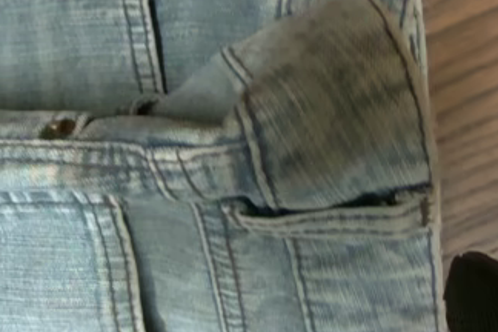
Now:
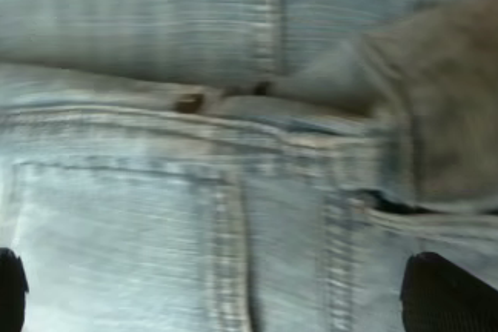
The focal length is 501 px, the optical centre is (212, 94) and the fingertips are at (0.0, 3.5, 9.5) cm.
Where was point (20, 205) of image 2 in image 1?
out of view
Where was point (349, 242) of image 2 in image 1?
[231, 250]
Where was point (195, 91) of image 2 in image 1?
[62, 117]
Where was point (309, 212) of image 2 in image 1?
[191, 226]
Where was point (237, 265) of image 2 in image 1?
[131, 287]
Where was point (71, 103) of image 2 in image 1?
out of view
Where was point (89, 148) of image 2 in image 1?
out of view
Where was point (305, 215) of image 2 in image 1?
[188, 229]
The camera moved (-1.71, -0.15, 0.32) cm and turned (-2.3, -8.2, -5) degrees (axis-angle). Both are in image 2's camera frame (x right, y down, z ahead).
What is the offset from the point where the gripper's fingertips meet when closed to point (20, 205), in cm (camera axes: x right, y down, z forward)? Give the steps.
Match in image 1: out of view, so can't triangulate
Depth by eye: about 24.5 cm
Right of the camera = (x - centre x) * depth / focal length = (20 - 212) * 24.5 / 501 = -9.4 cm
Down from the camera = (y - centre y) * depth / focal length = (205 - 94) * 24.5 / 501 = 5.4 cm
Offset = (right, down, depth) - fingertips = (-9.4, 5.4, 24.5) - (0.0, 3.5, 9.5) = (-9.4, 1.9, 15.0) cm
Is that point where the fingertips would close? no
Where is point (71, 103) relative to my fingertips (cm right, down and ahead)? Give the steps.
Match in image 1: out of view, so can't triangulate
Depth by eye: about 22.4 cm
Right of the camera = (x - centre x) * depth / focal length = (71 - 212) * 22.4 / 501 = -6.3 cm
Down from the camera = (y - centre y) * depth / focal length = (103 - 94) * 22.4 / 501 = 0.4 cm
Offset = (right, down, depth) - fingertips = (-6.3, 0.4, 22.4) - (0.0, 3.5, 9.5) = (-6.3, -3.1, 12.9) cm
Is that point where the fingertips would close? no
